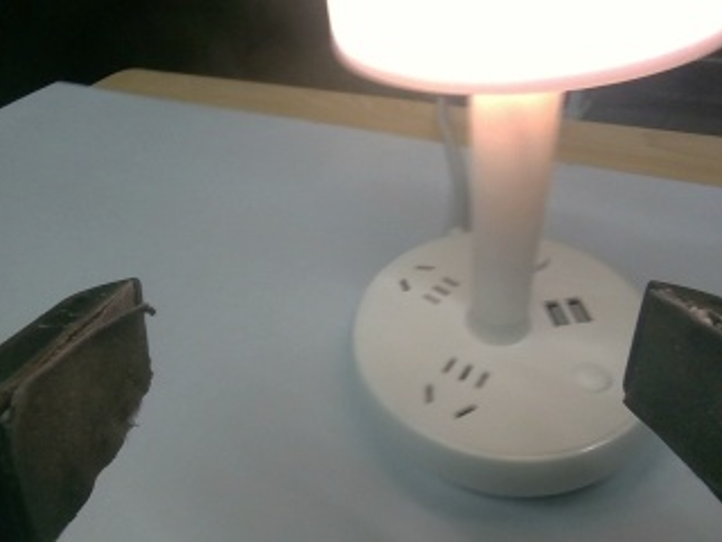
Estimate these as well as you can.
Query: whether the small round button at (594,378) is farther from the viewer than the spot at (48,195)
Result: no
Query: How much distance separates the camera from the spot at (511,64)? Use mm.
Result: 108 millimetres
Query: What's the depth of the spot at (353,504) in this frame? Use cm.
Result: 17.9 centimetres
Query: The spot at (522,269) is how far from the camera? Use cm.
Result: 16.4 centimetres
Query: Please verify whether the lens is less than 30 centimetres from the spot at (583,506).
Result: yes
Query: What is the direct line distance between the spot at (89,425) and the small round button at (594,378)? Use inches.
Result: 6.2 inches
